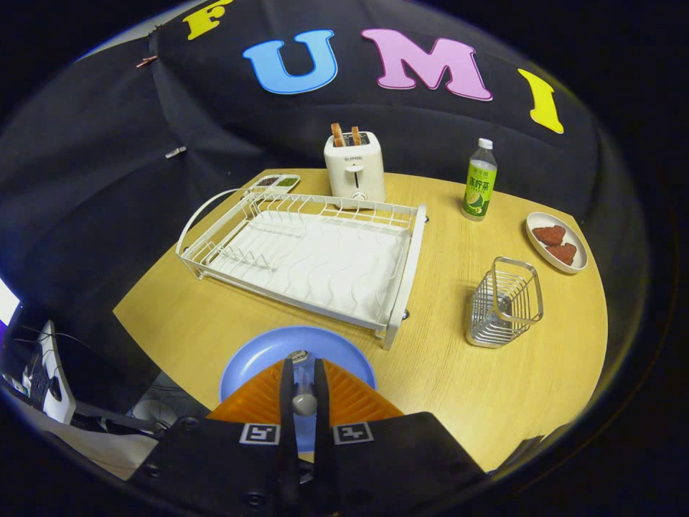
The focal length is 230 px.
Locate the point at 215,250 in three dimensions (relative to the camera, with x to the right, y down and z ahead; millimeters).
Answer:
(-275, -21, 451)

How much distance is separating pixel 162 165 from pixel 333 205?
2.364 ft

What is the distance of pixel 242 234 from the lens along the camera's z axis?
489 millimetres

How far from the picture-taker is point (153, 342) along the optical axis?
287mm

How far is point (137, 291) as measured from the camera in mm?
387

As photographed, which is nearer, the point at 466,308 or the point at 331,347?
the point at 331,347

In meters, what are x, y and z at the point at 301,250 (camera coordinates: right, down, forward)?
(-0.080, -0.018, 0.433)

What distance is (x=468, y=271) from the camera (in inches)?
14.70

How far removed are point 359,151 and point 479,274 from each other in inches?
13.56

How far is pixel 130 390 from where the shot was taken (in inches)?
23.11

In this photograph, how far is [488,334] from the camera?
24.2 centimetres

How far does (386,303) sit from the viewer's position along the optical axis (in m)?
0.329

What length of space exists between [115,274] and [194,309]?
2.013ft

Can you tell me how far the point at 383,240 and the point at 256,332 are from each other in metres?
0.282

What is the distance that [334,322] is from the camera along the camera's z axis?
1.040 ft

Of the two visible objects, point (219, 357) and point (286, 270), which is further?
point (286, 270)

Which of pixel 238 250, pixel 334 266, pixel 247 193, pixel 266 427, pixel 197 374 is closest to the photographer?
pixel 266 427

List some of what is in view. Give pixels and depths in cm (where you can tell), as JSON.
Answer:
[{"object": "round blue plate", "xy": [264, 352], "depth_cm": 26.4}, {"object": "grey spoon handle", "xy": [303, 403]}, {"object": "white wire dish rack", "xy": [307, 258]}, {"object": "small wire basket", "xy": [504, 301]}]
